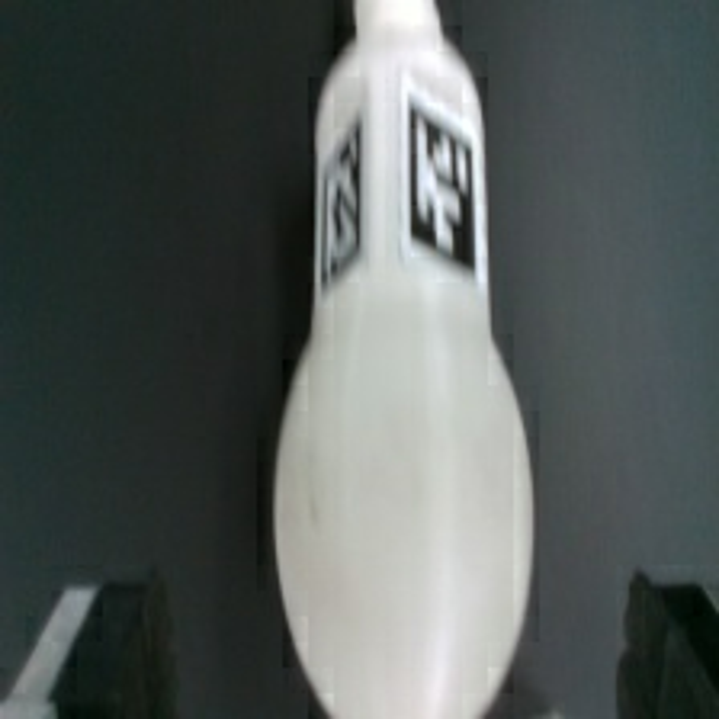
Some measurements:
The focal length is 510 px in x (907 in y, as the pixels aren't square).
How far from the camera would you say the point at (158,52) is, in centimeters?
I'd estimate 15.8 centimeters.
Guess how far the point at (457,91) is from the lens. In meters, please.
Looks like 0.123 meters.
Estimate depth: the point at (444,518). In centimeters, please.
9.2 centimeters or so.
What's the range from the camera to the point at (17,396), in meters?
0.146 meters from the camera.
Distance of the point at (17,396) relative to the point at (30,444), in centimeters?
0.9 centimeters
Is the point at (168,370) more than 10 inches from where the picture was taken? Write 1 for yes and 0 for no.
0
